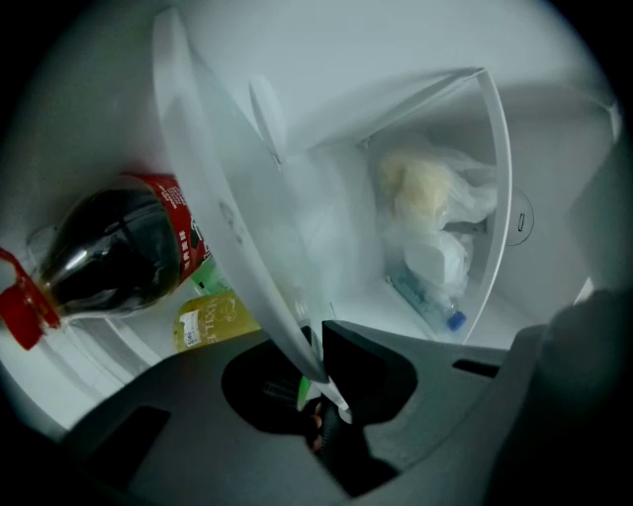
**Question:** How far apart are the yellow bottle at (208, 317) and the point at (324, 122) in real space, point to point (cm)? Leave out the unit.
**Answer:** 26.7

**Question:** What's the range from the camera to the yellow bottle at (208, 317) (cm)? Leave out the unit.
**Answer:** 12.6

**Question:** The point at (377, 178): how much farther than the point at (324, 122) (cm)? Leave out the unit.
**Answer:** 14.9

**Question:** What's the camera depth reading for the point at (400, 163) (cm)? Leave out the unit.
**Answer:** 22.1

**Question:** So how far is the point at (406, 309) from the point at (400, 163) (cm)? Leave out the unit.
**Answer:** 33.3

